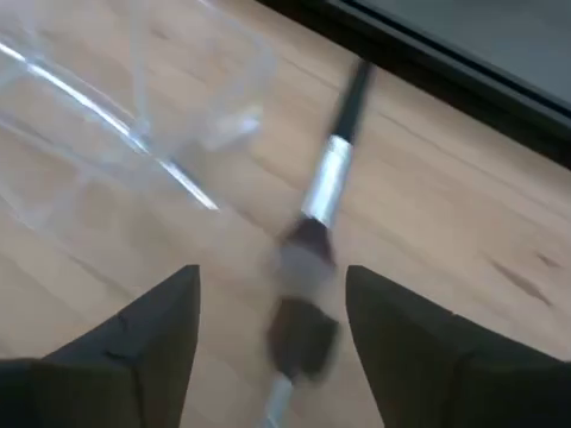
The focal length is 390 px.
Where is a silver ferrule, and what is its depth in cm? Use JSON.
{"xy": [327, 188], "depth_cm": 17.8}
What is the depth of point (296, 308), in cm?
15.0
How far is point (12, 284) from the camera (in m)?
0.141
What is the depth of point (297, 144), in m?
0.192
